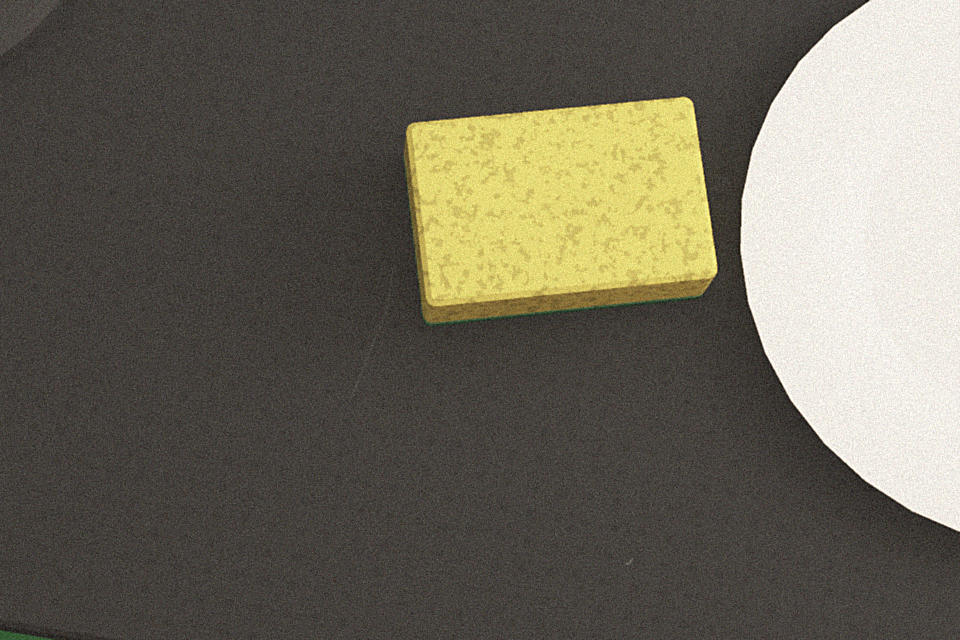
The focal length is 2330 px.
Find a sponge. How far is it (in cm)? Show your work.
Location: (558, 211)
Opposite edges: (411, 226), (705, 195)
Size in the image = √((705 − 411)² + (226 − 195)²) = 296 px
Real size ≈ 11.2 cm
Depth = focal length × real size ÷ size in the image = 2330 × 11.2 ÷ 296 = 88.2 cm
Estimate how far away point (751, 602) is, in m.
0.89
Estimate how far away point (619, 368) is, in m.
0.90
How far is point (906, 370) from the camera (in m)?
0.90
